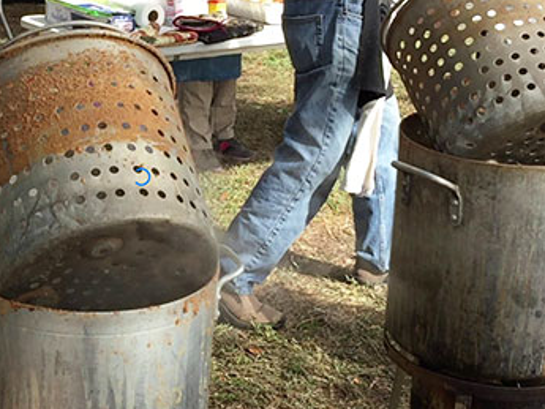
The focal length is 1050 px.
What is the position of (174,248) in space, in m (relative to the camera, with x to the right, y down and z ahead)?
(-0.19, 0.08, 2.01)

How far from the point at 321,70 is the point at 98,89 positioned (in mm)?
1990

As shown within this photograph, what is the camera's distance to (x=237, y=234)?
400 centimetres

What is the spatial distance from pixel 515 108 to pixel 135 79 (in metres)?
0.89

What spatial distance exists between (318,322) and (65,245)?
257cm

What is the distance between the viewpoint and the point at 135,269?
2038 millimetres

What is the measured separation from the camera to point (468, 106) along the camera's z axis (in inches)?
95.7

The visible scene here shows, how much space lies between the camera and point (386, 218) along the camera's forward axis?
4581 millimetres

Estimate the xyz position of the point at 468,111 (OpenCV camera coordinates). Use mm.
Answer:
(450, -214, 2431)

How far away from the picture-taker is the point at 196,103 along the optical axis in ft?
19.2

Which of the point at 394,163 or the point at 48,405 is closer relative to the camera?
the point at 48,405

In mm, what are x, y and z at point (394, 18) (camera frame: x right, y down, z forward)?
(303, -465, 2623)

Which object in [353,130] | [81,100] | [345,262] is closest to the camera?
[81,100]

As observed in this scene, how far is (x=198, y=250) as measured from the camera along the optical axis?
2.03m

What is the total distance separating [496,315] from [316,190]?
1.57 m

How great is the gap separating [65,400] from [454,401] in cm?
114

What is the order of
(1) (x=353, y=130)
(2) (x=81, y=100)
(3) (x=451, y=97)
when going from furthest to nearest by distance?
(1) (x=353, y=130) > (3) (x=451, y=97) > (2) (x=81, y=100)

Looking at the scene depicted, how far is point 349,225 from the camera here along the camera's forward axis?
5435 millimetres

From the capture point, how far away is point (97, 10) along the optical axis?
16.0ft

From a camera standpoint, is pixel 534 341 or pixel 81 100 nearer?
pixel 81 100

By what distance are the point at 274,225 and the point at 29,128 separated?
85.5 inches

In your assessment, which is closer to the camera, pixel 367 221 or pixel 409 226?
pixel 409 226

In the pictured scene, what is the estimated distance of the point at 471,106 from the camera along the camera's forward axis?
2.42 metres
